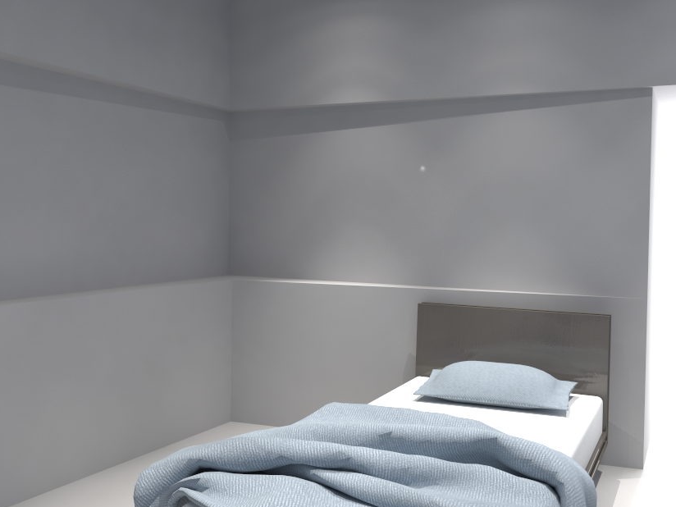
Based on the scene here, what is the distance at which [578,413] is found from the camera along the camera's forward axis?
332 cm

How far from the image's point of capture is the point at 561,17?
152 inches

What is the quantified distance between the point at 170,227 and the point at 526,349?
2.18 meters

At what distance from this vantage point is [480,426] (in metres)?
2.92

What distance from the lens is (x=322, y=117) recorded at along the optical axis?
4.59m

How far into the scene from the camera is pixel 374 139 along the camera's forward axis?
4.43m

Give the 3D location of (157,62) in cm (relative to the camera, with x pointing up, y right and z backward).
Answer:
(107, -101, -409)

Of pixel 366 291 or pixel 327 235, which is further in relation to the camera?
pixel 327 235

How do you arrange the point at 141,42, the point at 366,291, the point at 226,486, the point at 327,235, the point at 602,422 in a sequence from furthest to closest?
the point at 327,235 → the point at 366,291 → the point at 141,42 → the point at 602,422 → the point at 226,486

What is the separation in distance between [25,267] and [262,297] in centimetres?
148

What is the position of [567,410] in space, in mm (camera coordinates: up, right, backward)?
(-726, 1061, -3365)

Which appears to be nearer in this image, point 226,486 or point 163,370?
point 226,486

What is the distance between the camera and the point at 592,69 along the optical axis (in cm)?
381

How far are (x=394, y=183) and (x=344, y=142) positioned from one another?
423mm

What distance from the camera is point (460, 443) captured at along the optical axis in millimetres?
2431

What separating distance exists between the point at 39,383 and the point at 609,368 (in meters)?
2.78

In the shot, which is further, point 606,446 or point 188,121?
point 188,121

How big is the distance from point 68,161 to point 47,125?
0.21 meters

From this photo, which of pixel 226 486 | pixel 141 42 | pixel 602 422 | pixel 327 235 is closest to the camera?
pixel 226 486

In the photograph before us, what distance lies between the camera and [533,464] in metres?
2.30

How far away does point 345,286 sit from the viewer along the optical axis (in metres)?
4.35

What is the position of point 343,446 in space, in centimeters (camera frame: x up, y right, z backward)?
(-61, 2, -231)

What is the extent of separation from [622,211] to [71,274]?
2.88 metres
